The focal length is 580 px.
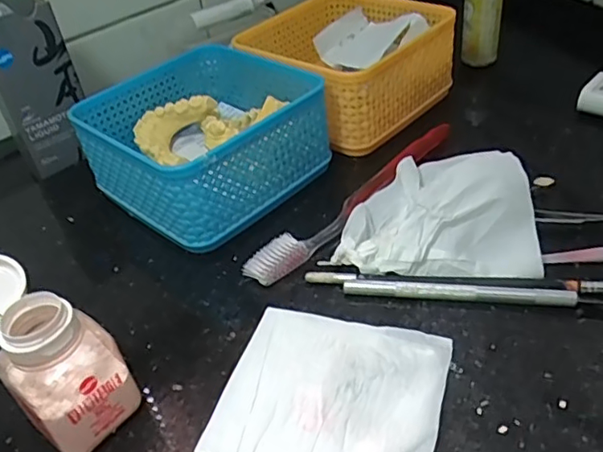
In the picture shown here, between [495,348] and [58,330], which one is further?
[495,348]

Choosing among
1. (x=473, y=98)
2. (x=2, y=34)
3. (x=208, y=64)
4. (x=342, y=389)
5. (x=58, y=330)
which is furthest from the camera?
(x=473, y=98)

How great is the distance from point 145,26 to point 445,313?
1.182ft

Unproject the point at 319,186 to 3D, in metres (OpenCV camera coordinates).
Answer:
(0.012, -0.027, 0.400)

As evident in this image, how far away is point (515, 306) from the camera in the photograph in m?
0.292

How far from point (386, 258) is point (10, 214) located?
284 mm

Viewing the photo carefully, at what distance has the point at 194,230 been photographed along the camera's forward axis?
340 millimetres

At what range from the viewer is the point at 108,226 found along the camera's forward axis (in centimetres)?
38.4

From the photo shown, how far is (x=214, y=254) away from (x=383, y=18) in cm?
25.8

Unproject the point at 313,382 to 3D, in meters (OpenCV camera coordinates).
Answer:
(0.005, 0.072, 0.267)

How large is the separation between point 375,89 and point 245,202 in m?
0.117

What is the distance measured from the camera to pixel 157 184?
330 mm

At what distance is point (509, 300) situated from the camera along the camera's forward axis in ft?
0.960

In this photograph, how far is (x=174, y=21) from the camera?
0.510 m

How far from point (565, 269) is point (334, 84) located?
180 millimetres

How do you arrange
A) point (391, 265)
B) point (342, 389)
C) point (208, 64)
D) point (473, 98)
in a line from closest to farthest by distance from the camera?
point (342, 389)
point (391, 265)
point (208, 64)
point (473, 98)

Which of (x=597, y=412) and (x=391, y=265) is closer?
(x=597, y=412)

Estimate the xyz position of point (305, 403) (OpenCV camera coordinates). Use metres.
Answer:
(0.002, 0.079, 0.259)

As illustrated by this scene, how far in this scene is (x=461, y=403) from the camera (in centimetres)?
25.5

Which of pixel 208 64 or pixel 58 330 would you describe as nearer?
pixel 58 330

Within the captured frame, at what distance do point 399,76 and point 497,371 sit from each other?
0.216 metres

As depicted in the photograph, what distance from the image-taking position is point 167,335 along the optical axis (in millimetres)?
305

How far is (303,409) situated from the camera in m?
0.257
